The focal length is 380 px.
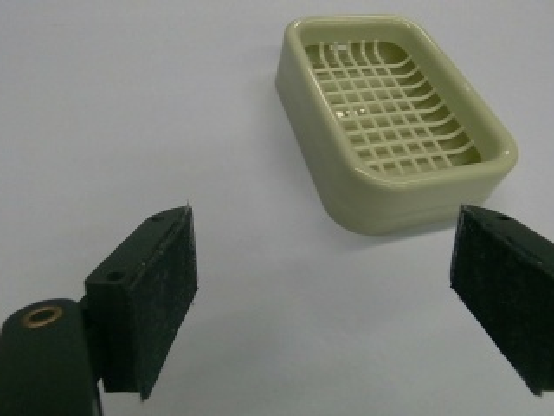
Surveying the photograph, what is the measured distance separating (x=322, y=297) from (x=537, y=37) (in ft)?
0.940

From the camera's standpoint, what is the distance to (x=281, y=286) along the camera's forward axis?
0.150m

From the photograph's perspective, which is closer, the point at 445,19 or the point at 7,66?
the point at 7,66

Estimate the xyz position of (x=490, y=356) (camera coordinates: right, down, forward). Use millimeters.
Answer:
(83, 58, 143)

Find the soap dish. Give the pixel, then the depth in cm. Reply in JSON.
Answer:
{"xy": [390, 117], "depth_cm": 19.0}

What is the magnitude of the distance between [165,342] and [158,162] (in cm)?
11.6

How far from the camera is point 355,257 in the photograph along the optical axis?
0.161 meters

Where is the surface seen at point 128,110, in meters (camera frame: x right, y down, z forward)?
(-0.077, -0.051, 0.196)

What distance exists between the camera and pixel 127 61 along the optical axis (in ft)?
0.714

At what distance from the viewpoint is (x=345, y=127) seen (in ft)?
0.613

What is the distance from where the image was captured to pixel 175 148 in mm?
185

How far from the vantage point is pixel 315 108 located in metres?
0.170

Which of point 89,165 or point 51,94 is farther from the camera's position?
point 51,94

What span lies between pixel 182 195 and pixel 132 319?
108 millimetres

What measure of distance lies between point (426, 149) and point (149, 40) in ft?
0.575

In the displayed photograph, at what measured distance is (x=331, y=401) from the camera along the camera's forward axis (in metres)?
0.129

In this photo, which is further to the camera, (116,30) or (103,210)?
(116,30)

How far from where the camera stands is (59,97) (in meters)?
0.196
